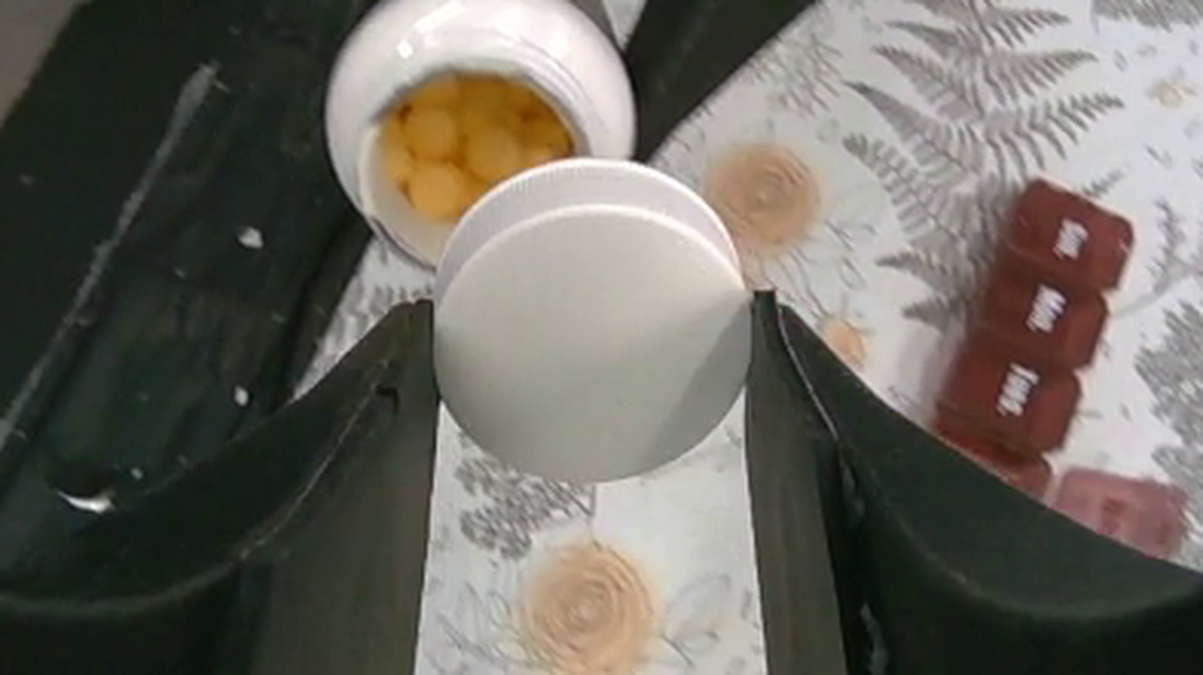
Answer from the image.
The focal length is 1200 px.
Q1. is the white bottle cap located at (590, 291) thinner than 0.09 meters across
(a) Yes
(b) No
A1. (a) Yes

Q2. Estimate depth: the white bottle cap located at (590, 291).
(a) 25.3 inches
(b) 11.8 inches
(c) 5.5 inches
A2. (c) 5.5 inches

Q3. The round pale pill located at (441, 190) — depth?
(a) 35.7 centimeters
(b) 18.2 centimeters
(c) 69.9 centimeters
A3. (b) 18.2 centimeters

